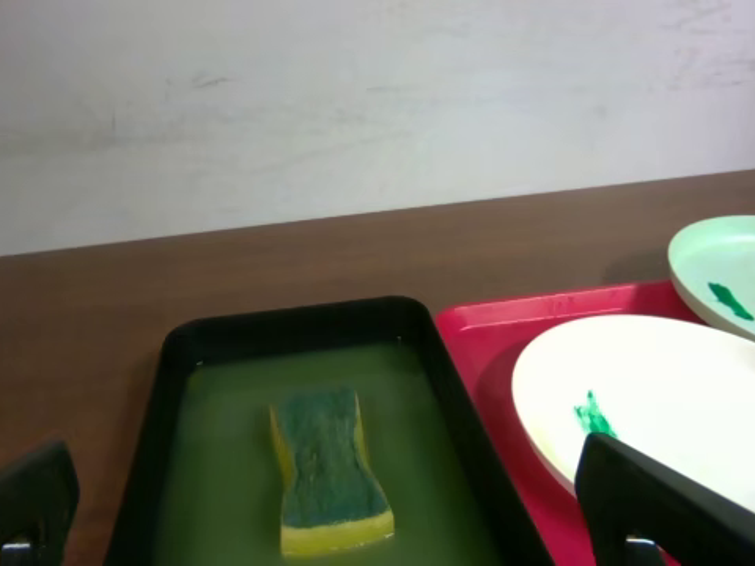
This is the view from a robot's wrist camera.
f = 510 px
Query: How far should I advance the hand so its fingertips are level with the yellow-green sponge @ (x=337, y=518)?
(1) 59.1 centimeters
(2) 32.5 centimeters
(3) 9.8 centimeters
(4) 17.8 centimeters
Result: (3)
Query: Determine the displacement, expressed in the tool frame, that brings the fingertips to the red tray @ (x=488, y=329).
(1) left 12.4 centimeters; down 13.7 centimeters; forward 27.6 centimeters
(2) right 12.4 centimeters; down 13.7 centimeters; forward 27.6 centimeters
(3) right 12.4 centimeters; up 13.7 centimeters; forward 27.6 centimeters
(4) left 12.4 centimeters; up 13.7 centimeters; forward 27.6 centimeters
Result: (2)
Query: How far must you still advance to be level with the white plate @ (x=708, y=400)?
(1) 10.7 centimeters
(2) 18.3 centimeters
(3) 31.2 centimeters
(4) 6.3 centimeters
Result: (2)
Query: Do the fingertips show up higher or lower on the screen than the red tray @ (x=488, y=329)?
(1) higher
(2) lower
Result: (2)
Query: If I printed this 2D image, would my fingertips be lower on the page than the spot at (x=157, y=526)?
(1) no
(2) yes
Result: (1)
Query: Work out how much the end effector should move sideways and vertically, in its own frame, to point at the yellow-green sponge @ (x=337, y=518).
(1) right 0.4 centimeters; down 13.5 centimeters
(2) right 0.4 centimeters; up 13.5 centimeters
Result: (1)
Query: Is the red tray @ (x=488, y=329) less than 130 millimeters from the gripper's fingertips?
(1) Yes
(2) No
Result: (2)
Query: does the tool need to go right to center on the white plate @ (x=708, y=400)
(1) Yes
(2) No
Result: (1)
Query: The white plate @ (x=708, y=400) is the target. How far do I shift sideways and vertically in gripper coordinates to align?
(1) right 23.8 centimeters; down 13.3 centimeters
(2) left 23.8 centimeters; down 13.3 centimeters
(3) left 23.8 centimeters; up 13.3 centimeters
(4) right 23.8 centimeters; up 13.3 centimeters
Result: (1)
